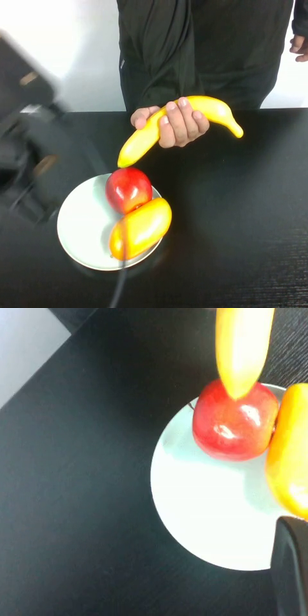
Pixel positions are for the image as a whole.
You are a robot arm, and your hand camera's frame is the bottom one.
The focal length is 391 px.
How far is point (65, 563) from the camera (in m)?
0.45
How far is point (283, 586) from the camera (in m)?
0.10
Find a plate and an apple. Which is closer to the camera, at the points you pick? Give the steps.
Plate: at (211, 519), depth ≈ 40.6 cm
Apple: at (234, 423), depth ≈ 35.9 cm
Depths: 35.9 < 40.6
Closer to the camera: apple
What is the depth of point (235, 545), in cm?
39.3
